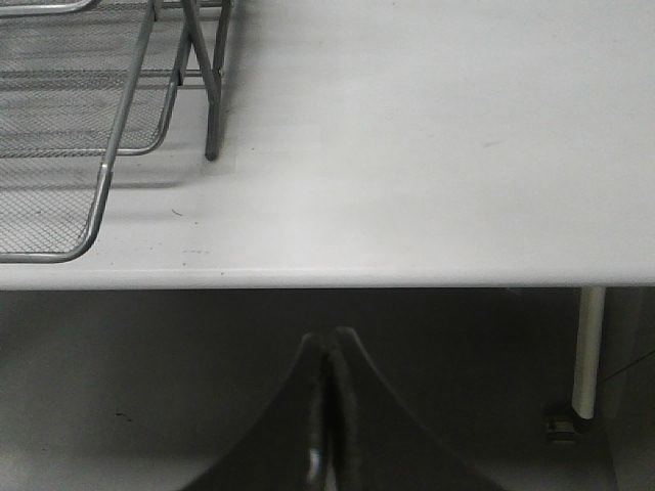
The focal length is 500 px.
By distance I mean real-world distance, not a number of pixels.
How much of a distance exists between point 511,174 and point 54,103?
427 millimetres

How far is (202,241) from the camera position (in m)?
0.410

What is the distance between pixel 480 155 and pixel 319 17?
9.34 inches

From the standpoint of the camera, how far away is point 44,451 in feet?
3.276

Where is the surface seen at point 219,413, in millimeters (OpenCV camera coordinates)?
(-204, 351, 989)

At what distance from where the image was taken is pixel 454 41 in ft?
1.669

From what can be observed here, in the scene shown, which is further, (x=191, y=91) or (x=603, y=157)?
(x=191, y=91)

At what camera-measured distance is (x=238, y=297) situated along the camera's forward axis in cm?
88.7

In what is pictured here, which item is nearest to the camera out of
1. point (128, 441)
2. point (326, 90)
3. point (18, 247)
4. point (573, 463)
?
point (18, 247)

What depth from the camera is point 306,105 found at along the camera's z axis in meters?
0.478

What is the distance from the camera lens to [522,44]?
50.0 centimetres

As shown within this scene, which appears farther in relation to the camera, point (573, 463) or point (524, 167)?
point (573, 463)

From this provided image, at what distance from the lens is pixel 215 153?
448mm

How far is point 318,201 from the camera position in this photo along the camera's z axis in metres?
0.423

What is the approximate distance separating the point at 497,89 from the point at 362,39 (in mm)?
146

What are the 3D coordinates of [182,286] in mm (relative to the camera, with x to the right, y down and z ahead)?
(-112, 42, 401)

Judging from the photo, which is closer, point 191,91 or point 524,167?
point 524,167

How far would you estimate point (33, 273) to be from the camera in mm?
408

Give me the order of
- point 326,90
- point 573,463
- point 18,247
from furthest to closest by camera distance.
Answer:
point 573,463, point 326,90, point 18,247

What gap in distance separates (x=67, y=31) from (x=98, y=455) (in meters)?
0.806

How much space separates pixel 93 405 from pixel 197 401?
0.211 meters

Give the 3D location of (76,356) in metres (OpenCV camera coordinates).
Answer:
(-0.511, 0.253, 1.048)

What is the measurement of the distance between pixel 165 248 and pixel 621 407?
2.539ft
